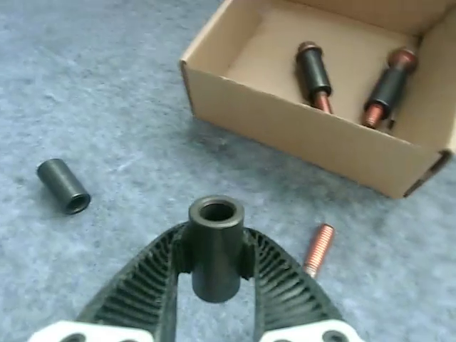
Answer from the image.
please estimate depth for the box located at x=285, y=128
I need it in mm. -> Maybe 194 mm.
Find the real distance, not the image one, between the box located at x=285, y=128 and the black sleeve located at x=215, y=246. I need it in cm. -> Roughly 11.0 cm in a straight line.
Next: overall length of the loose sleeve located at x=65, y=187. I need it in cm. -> close to 3.8 cm
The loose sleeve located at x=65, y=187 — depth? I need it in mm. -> It's 192 mm away.
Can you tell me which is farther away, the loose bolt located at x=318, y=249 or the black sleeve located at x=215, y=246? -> the loose bolt
